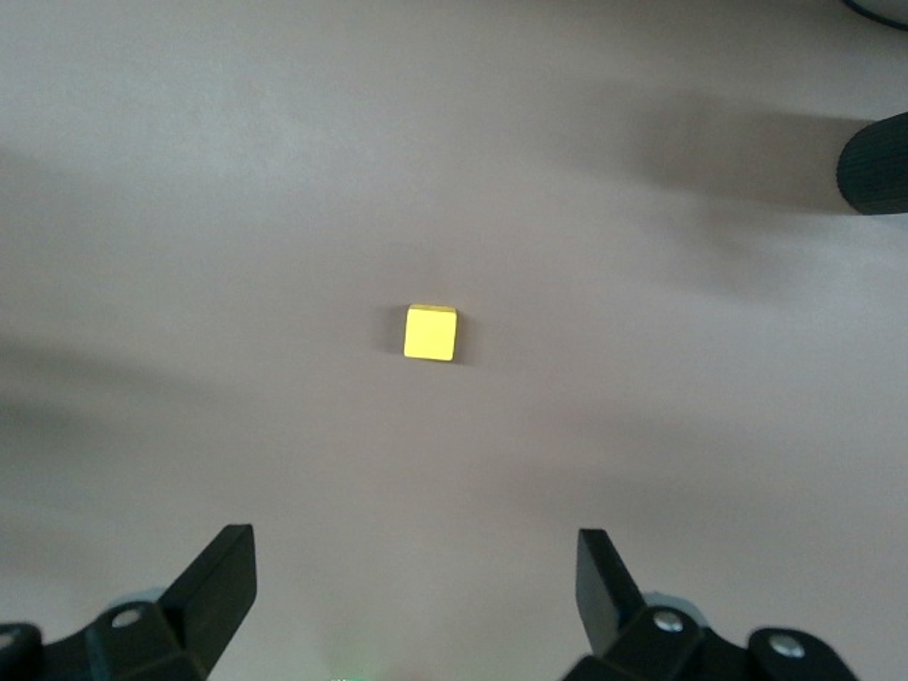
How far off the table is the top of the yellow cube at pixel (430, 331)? Around 5.0 centimetres
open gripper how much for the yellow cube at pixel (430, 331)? Around 4.9 centimetres
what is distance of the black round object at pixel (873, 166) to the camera Around 51.1 centimetres
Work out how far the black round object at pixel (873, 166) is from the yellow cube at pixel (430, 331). Around 44.8 centimetres
